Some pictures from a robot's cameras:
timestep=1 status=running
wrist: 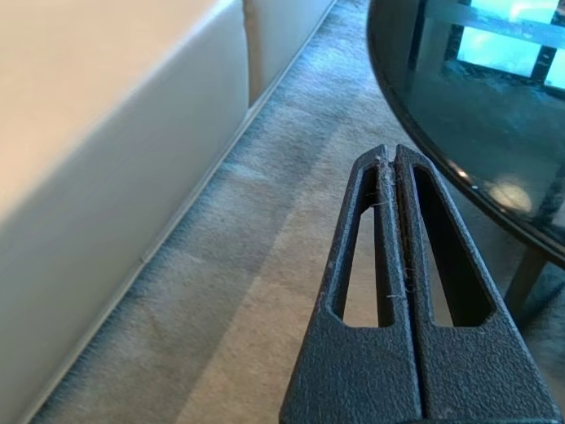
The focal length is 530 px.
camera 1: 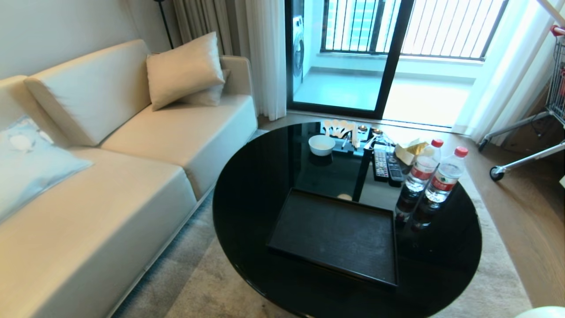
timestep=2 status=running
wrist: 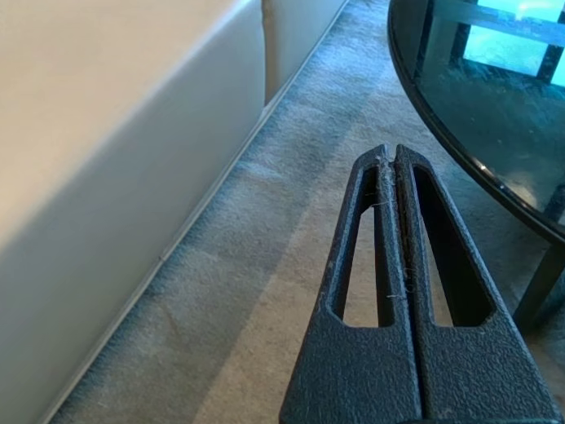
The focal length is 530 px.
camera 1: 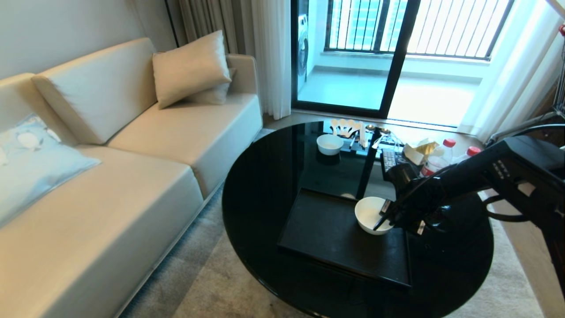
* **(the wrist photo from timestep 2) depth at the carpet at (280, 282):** 0.94 m
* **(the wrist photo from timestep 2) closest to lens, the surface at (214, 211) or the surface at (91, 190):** the surface at (91, 190)
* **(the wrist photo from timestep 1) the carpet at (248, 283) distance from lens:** 0.95 m
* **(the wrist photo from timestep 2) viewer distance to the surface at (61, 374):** 0.67 m
